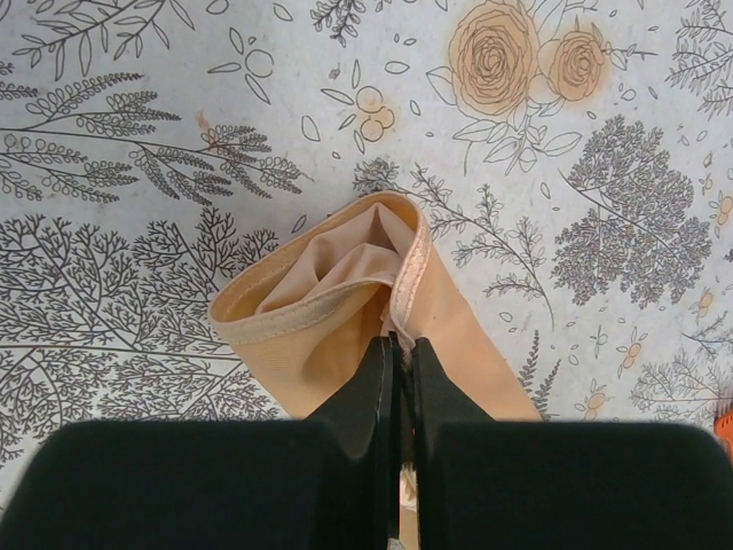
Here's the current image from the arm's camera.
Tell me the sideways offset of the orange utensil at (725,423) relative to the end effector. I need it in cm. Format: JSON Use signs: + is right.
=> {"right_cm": 23.4}
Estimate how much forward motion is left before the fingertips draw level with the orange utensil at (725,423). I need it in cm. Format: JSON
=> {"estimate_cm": 7.0}
